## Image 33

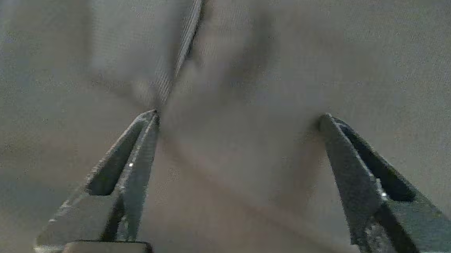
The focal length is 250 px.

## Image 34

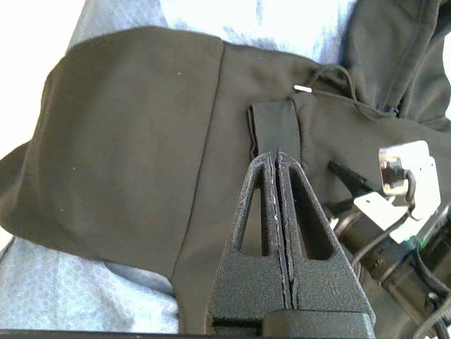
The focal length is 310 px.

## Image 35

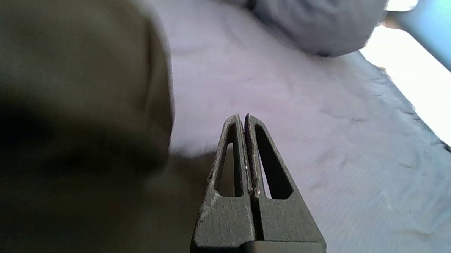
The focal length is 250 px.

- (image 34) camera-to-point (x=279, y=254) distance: 8.1 cm
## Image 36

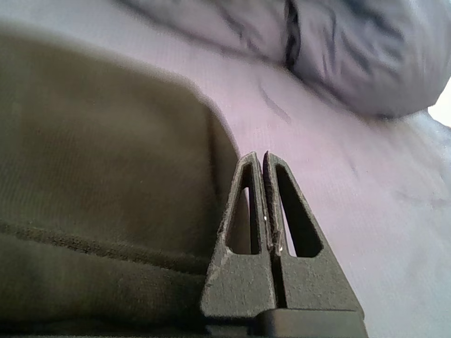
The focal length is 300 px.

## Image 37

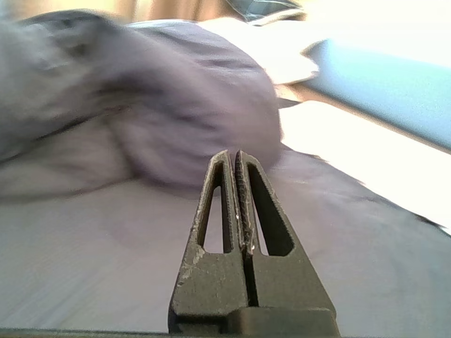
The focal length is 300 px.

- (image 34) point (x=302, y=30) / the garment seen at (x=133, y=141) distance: 22.3 cm
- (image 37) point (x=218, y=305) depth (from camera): 6.8 cm
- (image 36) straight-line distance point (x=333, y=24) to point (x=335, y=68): 8.1 cm
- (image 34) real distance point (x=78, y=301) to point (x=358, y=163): 35.2 cm
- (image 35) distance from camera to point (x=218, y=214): 7.3 cm
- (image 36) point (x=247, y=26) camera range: 56.0 cm
